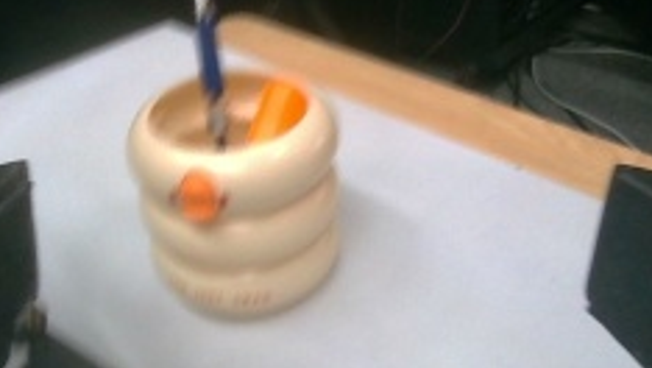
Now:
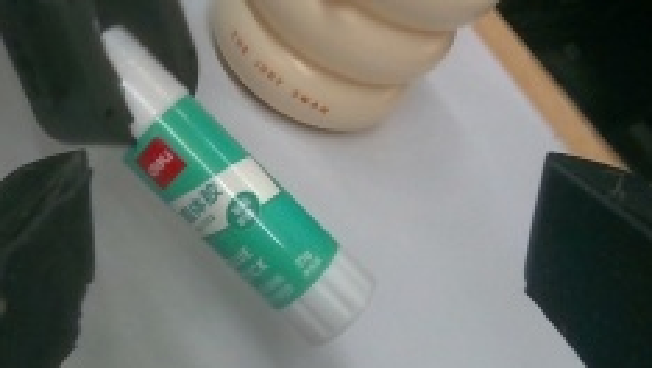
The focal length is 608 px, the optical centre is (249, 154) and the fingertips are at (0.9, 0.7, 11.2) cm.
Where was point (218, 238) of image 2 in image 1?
out of view
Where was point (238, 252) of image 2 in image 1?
out of view
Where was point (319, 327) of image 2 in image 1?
out of view
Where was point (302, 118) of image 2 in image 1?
[258, 312]
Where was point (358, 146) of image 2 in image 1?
[327, 297]
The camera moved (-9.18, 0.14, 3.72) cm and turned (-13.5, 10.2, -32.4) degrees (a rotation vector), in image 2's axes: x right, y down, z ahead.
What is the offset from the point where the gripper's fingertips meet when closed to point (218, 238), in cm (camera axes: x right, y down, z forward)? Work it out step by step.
Same point in image 1: out of view, so can't triangulate
Estimated depth ≈ 15.2 cm
Right of the camera = (x − centre x) × depth ÷ focal length = (218 − 249) × 15.2 ÷ 608 = -0.8 cm
Down from the camera = (y − centre y) × depth ÷ focal length = (238 − 154) × 15.2 ÷ 608 = 2.1 cm
From the fingertips = (right, down, depth) − fingertips = (-0.8, 2.1, 15.2) − (0.9, 0.7, 11.2) = (-1.7, 1.4, 4.0) cm
Between the fingers? no
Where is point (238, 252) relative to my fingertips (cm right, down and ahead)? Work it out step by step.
Same point in image 1: out of view, so can't triangulate
Estimated depth ≈ 15.1 cm
Right of the camera = (x − centre x) × depth ÷ focal length = (238 − 249) × 15.1 ÷ 608 = -0.3 cm
Down from the camera = (y − centre y) × depth ÷ focal length = (252 − 154) × 15.1 ÷ 608 = 2.4 cm
From the fingertips = (right, down, depth) − fingertips = (-0.3, 2.4, 15.1) − (0.9, 0.7, 11.2) = (-1.2, 1.7, 3.9) cm
Between the fingers? no
